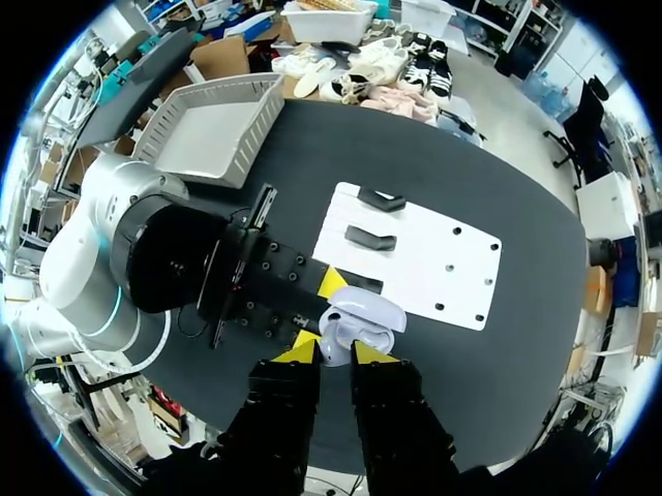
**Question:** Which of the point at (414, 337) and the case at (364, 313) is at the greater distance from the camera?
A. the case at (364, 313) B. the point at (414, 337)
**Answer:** B

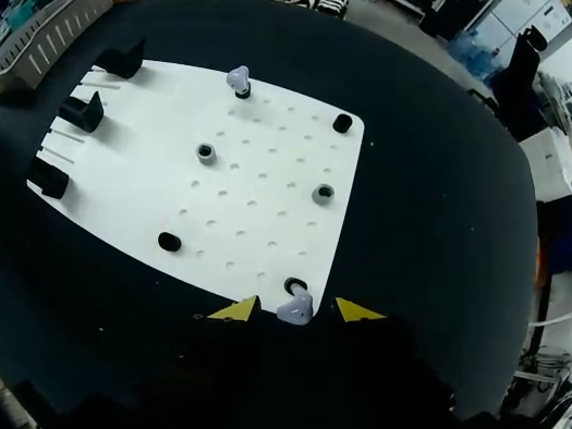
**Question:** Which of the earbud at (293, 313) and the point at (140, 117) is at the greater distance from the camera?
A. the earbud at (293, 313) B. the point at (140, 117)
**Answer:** B

